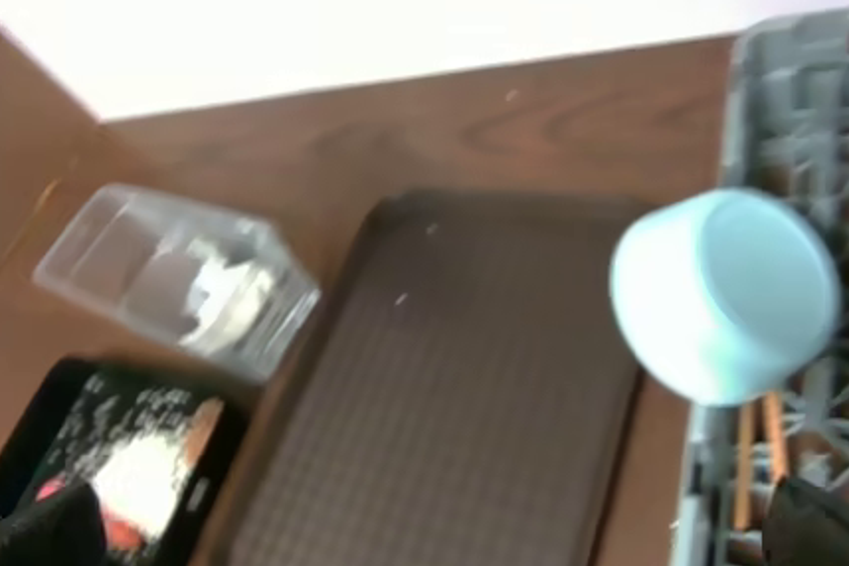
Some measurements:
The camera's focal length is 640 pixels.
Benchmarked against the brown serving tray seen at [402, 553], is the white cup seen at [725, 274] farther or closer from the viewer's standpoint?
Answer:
Closer.
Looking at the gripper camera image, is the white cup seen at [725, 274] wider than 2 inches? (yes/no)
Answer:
Yes.
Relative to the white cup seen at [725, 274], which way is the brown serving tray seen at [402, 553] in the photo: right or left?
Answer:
Left.
